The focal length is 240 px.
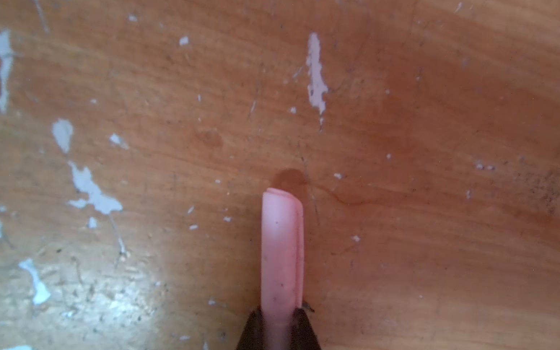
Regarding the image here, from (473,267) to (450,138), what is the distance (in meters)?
0.06

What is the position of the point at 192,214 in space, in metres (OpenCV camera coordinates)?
(-0.033, 0.014, 0.090)

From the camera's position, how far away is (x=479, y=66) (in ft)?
0.38

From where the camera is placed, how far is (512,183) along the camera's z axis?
0.12 m

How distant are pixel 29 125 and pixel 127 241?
0.05m

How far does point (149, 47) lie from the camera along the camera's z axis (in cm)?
8.5

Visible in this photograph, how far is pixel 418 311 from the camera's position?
0.375 feet

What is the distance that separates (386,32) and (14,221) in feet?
0.50

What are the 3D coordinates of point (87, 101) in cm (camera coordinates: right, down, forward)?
(-6.4, -2.3, 8.1)

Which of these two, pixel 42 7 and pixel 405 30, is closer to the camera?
pixel 42 7

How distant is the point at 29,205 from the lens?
3.09 inches

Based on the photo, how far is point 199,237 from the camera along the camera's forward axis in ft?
0.30

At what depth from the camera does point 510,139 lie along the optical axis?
0.401 feet

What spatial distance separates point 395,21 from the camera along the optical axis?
10.5 cm

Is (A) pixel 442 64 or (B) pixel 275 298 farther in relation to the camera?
(A) pixel 442 64

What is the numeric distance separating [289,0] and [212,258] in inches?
3.83

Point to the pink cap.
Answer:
(281, 251)
